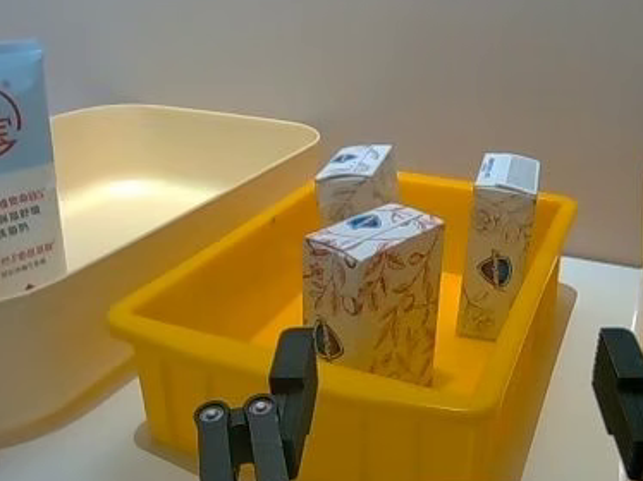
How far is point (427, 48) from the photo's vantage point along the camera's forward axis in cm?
50.3

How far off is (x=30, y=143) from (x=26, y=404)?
0.442 ft

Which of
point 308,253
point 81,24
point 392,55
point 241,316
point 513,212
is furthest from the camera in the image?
point 81,24

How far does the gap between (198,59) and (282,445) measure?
0.51 meters

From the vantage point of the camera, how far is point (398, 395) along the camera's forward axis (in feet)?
0.82

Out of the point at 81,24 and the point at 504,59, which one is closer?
the point at 504,59

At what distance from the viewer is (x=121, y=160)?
66.4cm

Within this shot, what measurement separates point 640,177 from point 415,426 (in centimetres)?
30.8

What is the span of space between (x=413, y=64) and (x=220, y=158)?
20.5 centimetres

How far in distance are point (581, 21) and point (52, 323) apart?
373 mm

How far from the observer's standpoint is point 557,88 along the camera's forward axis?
467 mm

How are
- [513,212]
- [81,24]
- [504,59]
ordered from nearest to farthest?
[513,212] → [504,59] → [81,24]

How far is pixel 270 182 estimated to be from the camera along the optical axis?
481 mm

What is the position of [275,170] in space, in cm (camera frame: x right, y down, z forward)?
(-3.1, -5.0, 48.7)

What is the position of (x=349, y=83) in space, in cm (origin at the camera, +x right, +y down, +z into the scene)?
(2.3, -12.8, 54.7)

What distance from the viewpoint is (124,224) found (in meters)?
0.60

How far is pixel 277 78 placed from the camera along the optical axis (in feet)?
1.90

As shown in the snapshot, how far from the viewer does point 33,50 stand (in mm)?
376

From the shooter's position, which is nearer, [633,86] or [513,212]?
[513,212]

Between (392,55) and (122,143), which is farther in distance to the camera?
(122,143)

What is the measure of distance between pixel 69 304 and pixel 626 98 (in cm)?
37.2

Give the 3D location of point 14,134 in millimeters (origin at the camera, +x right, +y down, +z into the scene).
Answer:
(-158, -55, 372)

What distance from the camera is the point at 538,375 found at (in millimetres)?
373
